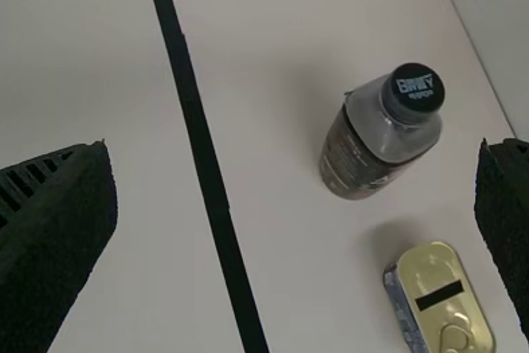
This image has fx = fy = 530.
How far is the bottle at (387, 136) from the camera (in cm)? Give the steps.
Real size ≈ 6.5 cm
Endpoints: (350, 92), (409, 162)
Size in the image = √((409 − 350)² + (162 − 92)²) = 92 px
Depth = focal length × real size / size in the image = 530 × 6.5 / 92 = 37.4 cm
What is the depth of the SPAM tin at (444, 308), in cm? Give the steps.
Real size ≈ 6.5 cm
Endpoints: (400, 328), (474, 295)
Size in the image = √((474 − 400)² + (328 − 295)²) = 81 px
Depth = focal length × real size / size in the image = 530 × 6.5 / 81 = 42.5 cm
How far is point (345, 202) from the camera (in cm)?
47.9
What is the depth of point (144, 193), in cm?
43.8
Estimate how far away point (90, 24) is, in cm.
48.8
